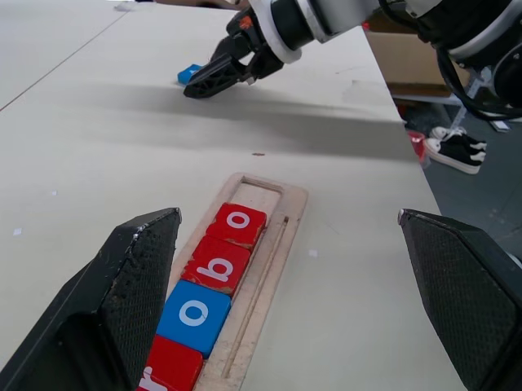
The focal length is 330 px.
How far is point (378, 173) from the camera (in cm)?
25.3
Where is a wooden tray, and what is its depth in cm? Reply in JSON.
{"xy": [283, 201], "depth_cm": 22.1}
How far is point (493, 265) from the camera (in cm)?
6.5
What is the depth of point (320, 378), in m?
0.14
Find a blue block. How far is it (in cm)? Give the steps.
Location: (194, 314)
Endpoints: (181, 343), (205, 288)
Apparent size = sqrt((205 - 181)^2 + (343 - 288)^2) = 60 px
Physical size: about 2.9 cm
Depth = focal length * physical size / apparent size = 330 * 2.9 / 60 = 15.9 cm
